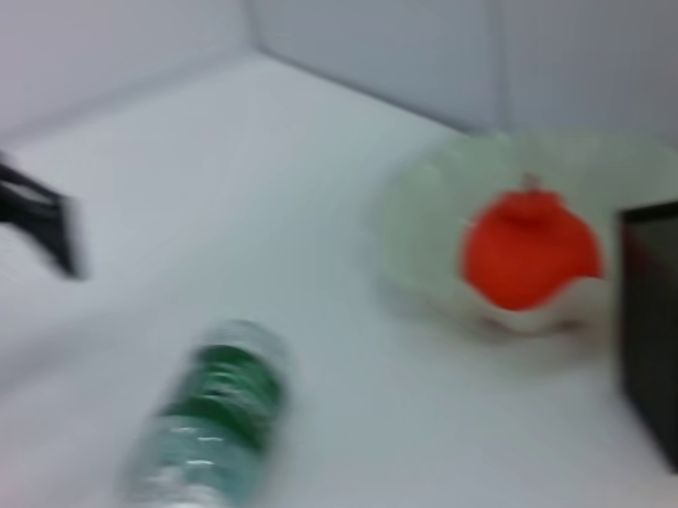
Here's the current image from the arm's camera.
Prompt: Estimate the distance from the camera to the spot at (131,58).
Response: 954 mm

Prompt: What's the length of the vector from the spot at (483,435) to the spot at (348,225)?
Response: 256 mm

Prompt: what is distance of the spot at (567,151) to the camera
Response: 624 mm

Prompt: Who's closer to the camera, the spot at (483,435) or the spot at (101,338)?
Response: the spot at (483,435)

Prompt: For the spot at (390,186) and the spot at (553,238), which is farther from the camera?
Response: the spot at (390,186)

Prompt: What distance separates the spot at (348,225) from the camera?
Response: 668 mm

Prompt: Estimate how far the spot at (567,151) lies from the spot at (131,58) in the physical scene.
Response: 530 mm

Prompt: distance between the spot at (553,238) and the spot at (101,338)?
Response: 313 mm

